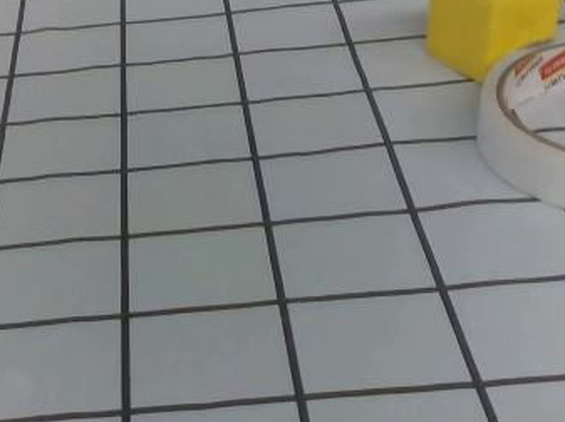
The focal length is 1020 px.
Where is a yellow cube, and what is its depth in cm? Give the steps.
Location: (492, 9)
Edge pixels: (429, 12), (556, 21)
Size in the image = √((556 − 429)² + (21 − 12)²) = 127 px
Real size ≈ 4.9 cm
Depth = focal length × real size / size in the image = 1020 × 4.9 / 127 = 39.4 cm
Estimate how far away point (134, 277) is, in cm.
33.6
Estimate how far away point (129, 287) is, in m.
0.332
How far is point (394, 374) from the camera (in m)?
0.292
